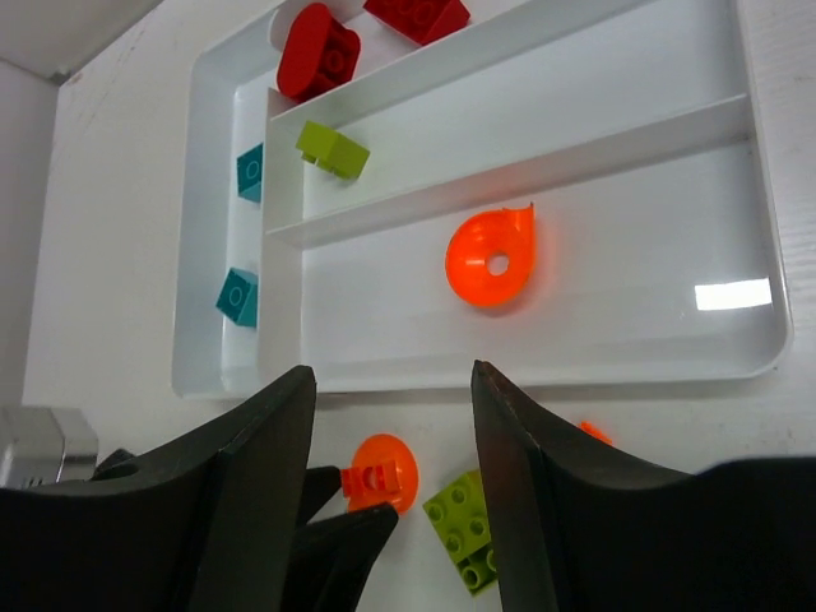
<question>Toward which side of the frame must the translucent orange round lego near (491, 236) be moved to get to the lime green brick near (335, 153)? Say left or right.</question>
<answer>Left.</answer>
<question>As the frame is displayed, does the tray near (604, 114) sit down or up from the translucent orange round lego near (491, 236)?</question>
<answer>Up.</answer>
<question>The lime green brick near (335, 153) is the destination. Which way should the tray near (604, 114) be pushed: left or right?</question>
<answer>Left.</answer>
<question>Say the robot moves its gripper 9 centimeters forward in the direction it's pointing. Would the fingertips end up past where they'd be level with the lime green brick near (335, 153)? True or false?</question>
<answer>False.</answer>
